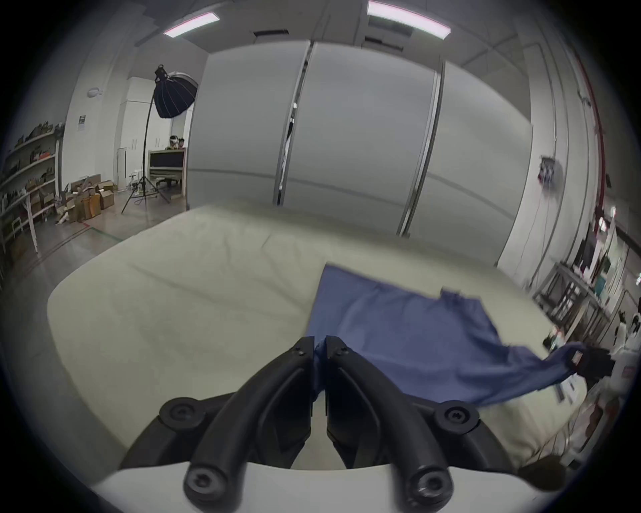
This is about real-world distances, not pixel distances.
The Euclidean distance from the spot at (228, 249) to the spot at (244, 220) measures 27 cm.
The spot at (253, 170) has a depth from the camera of 134 cm.
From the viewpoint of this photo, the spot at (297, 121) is 116 cm away.
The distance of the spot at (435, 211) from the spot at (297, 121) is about 126 cm.
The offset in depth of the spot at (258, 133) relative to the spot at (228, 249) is 68 cm.
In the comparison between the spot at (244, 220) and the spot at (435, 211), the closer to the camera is the spot at (244, 220).
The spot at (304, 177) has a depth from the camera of 134 cm.
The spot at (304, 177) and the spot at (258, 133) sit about 52 cm from each other.
